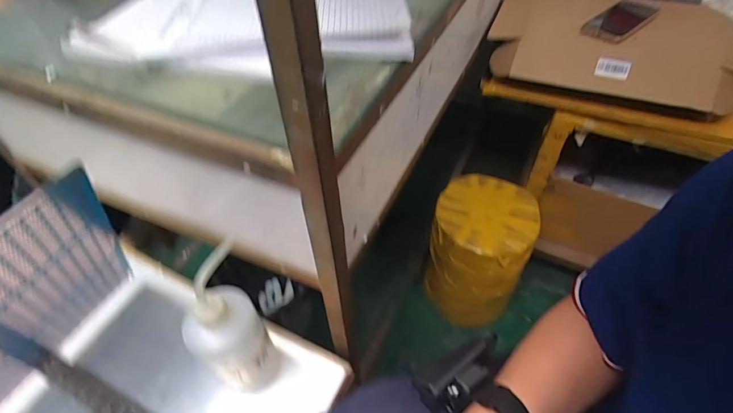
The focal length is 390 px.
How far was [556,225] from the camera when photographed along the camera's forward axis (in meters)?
0.978

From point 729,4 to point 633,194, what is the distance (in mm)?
449

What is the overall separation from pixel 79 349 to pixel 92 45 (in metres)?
0.383

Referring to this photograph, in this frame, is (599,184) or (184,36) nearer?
(184,36)

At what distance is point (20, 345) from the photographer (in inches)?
19.27

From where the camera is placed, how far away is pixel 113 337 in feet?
1.744

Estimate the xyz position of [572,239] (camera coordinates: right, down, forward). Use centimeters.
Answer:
(52.1, 8.3, 99.2)

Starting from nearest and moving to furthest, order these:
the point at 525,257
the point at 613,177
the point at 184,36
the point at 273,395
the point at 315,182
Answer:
1. the point at 315,182
2. the point at 184,36
3. the point at 273,395
4. the point at 525,257
5. the point at 613,177

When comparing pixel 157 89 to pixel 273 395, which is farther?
pixel 273 395

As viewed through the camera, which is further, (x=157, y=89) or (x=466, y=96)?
(x=466, y=96)

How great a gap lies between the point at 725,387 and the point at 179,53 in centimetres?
50.9

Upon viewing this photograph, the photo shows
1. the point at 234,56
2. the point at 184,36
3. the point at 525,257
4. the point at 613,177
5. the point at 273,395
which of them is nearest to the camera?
the point at 234,56

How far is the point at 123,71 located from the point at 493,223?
2.286 ft

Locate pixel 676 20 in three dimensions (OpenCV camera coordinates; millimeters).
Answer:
(608, -365, 769)

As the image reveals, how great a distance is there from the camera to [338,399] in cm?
48.0

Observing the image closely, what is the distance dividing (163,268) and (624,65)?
2.721 ft

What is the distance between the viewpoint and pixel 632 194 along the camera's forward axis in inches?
40.76

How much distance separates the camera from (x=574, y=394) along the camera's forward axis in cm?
32.6

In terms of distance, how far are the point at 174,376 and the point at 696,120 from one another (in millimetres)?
901

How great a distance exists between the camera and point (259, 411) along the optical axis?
48.6 cm

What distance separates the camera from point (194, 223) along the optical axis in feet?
1.668

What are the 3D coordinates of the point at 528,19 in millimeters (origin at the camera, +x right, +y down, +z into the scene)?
(354, -408, 857)

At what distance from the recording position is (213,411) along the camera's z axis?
19.07 inches
